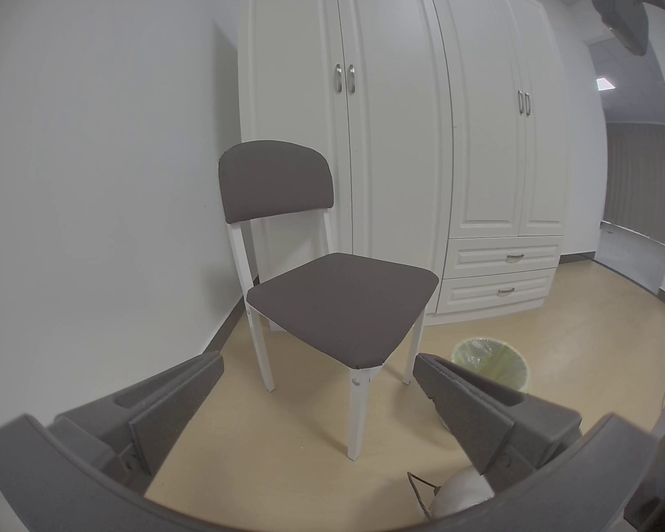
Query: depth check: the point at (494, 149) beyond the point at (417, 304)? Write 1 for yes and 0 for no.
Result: 1
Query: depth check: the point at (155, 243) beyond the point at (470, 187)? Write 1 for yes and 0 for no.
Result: 0
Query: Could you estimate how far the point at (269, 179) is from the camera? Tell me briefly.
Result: The point at (269, 179) has a depth from the camera of 50.8 cm.
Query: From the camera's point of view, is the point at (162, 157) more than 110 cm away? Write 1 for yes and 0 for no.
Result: 0
